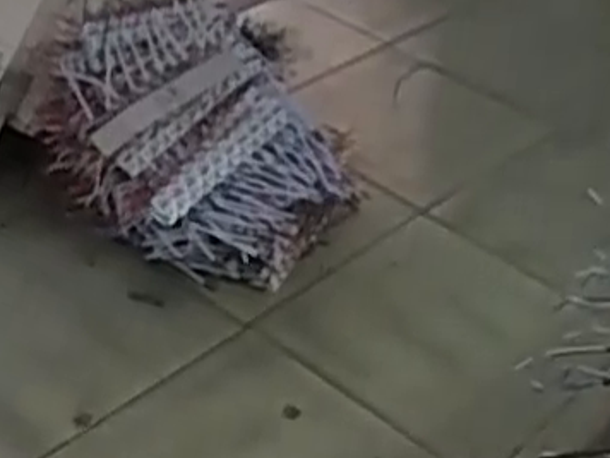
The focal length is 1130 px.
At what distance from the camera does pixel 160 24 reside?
5.840 feet

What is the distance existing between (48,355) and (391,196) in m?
0.62

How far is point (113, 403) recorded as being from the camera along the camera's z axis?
147.7 centimetres

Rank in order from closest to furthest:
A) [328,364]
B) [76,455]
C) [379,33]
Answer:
[76,455] < [328,364] < [379,33]

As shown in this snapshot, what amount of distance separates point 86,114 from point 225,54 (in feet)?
0.75

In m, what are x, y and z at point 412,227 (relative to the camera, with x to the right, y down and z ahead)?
(0.163, -0.003, 1.716)

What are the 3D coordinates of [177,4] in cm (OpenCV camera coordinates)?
(-20.5, -36.0, 184.1)

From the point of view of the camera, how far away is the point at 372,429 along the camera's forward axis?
1.46 m

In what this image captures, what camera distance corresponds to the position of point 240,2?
260.4 cm

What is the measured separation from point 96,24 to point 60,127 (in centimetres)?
16.8

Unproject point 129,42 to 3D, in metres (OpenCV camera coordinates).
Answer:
(-0.263, -0.279, 1.714)

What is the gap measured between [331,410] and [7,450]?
415mm

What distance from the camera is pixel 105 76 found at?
170.4cm

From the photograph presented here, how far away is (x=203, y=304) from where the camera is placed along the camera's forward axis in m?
1.63

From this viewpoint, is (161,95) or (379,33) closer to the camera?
(161,95)

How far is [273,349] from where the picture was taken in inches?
62.50

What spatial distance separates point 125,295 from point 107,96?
0.30 metres

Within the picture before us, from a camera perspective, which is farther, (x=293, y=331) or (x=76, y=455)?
(x=293, y=331)

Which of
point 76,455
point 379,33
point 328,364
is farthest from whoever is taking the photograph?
point 379,33

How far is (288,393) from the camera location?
1.51 metres

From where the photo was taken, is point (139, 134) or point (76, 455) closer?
point (76, 455)

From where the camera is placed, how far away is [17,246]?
170.6cm

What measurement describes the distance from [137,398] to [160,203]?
0.993 feet
